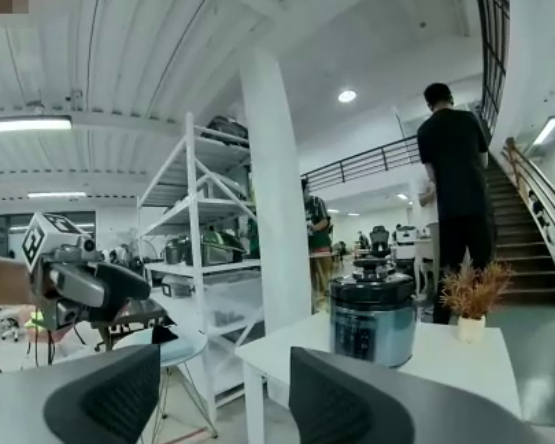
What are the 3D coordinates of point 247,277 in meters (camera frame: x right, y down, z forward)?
(-0.213, 0.405, 1.469)

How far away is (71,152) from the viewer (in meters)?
2.23

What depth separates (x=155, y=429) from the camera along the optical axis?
75.2 cm

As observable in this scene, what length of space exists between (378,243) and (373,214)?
315.0 cm

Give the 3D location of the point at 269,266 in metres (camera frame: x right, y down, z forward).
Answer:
(-0.047, 0.279, 1.293)

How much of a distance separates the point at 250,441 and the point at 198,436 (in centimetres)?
52.0

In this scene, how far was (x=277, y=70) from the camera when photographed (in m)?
1.57

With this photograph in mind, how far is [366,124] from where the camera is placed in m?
6.47

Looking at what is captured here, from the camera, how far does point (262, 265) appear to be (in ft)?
4.38

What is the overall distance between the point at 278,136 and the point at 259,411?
1.52 m

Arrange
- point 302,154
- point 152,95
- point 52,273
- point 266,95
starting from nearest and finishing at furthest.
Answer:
point 52,273, point 266,95, point 152,95, point 302,154

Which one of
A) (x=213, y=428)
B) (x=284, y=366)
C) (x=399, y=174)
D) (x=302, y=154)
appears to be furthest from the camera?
(x=302, y=154)

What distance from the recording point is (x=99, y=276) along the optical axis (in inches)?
8.34

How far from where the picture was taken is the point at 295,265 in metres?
1.28

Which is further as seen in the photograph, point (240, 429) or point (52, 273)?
point (240, 429)

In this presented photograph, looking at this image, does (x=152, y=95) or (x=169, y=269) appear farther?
(x=152, y=95)

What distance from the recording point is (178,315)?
4.414ft

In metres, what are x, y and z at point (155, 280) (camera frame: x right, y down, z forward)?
(-1.594, 0.755, 2.342)

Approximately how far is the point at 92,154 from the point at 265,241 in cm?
334.1

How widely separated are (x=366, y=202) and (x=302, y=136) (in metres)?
3.23

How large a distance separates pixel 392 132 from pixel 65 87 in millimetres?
7368

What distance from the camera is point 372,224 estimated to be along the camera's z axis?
8.09 meters
